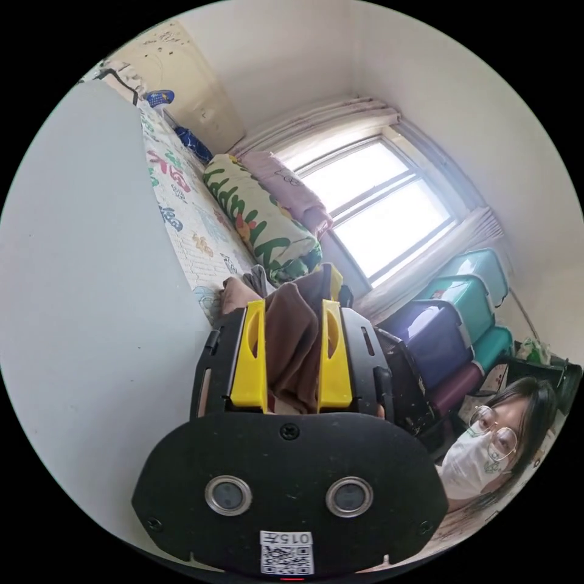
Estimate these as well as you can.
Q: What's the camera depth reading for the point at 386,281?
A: 2.03m
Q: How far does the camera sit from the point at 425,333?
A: 1.16m
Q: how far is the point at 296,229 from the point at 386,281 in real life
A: 1.42m
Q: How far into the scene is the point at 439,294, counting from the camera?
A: 1.45m
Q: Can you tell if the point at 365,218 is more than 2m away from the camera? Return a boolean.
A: true
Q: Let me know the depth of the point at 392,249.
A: 2.48m
